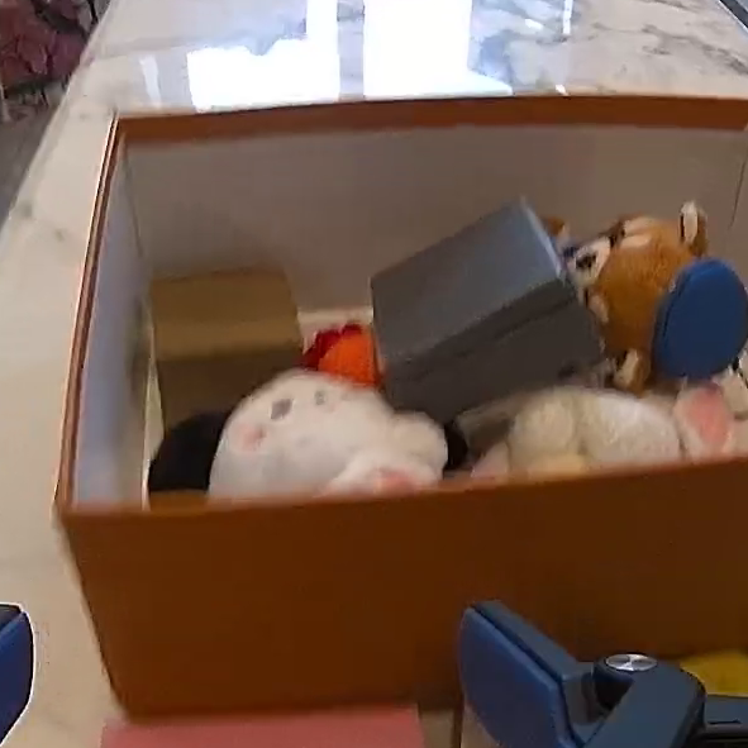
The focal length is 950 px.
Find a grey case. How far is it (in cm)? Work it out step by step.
Location: (480, 317)
Opposite edges: (382, 377), (571, 278)
Span in the image = sqrt((571 - 382)^2 + (377 - 278)^2) = 213 px
Real span ≈ 7.2 cm
Depth = focal length * real span / span in the image = 950 * 7.2 / 213 = 32.1 cm
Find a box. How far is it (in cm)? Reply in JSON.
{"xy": [311, 601], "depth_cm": 25.7}
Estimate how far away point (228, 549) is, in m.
0.241
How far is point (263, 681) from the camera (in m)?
0.284
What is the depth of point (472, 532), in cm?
24.0
